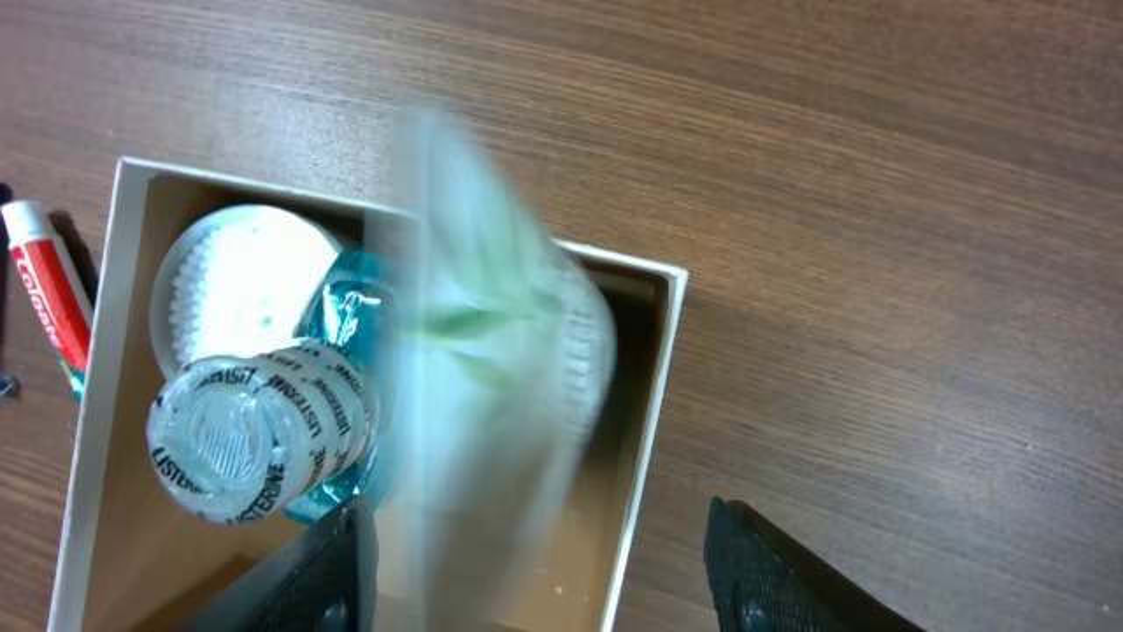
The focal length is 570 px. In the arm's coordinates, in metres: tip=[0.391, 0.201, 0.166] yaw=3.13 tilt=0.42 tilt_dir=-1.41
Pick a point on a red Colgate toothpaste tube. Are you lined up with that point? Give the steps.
Red Colgate toothpaste tube: at (44, 265)
Going straight down, the gripper lands at: (586, 381)
Gap right in the picture: about -0.267 m
Gap up in the picture: about 0.055 m
Picture right, in the arm's axes = (cos(yaw), sin(yaw)) = (cos(3.13), sin(3.13)) = (-1.000, 0.012)
Picture up, in the arm's axes = (-sin(yaw), cos(yaw)) = (-0.012, -1.000)
Move = gap right * picture right + gap up * picture up = -0.267 * (-1.000, 0.012) + 0.055 * (-0.012, -1.000) = (0.266, -0.058) m
New position = tip + move = (0.391, 0.201) + (0.266, -0.058) = (0.657, 0.143) m
Distance to move = sqrt(0.266^2 + (-0.058)^2) = 0.272 m
Lined up (within 0.02 m)? 0.272 >= 0.02, so no
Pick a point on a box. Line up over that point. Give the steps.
Box: at (146, 559)
Going straight down, the gripper lands at: (586, 381)
Gap right in the picture: about -0.174 m
Gap up in the picture: about -0.066 m
Picture right, in the arm's axes = (cos(yaw), sin(yaw)) = (cos(3.13), sin(3.13)) = (-1.000, 0.012)
Picture up, in the arm's axes = (-sin(yaw), cos(yaw)) = (-0.012, -1.000)
Move = gap right * picture right + gap up * picture up = -0.174 * (-1.000, 0.012) + (-0.066) * (-0.012, -1.000) = (0.175, 0.064) m
New position = tip + move = (0.391, 0.201) + (0.175, 0.064) = (0.566, 0.265) m
Distance to move = sqrt(0.175^2 + 0.064^2) = 0.186 m
Lined up already (within 0.02 m)? 0.186 >= 0.02, so no
